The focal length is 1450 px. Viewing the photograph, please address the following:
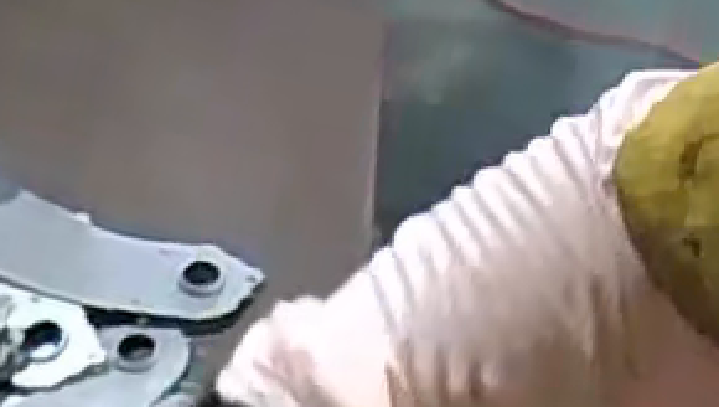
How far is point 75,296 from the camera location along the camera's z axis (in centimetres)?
80.9

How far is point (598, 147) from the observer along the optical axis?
1.330ft

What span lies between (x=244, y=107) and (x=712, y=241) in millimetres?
743

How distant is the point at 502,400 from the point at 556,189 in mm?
63

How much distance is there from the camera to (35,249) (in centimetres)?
82.0

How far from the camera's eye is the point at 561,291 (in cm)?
39.5

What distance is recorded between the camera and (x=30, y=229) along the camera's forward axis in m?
0.83

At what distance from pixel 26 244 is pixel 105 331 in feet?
0.23

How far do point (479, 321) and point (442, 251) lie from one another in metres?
0.02

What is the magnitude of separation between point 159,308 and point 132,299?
0.056 ft

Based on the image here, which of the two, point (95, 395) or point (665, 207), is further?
point (95, 395)

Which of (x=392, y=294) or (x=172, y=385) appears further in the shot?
(x=172, y=385)

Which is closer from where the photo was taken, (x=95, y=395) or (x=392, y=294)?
(x=392, y=294)

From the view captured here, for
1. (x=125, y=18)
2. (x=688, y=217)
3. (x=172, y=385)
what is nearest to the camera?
(x=688, y=217)

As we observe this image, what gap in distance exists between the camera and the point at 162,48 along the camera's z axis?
104.8cm

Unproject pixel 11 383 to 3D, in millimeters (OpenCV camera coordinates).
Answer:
(-185, 96, 778)

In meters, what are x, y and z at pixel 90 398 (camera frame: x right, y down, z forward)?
(-0.143, 0.104, 0.776)

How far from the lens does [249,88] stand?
1.07m

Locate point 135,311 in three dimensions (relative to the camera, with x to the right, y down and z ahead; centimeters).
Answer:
(-12.5, 6.0, 81.0)

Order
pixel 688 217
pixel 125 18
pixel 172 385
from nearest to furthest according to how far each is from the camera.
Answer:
pixel 688 217
pixel 172 385
pixel 125 18

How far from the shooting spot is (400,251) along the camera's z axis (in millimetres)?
403

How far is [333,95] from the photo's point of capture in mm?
1087

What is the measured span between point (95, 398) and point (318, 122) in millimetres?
373
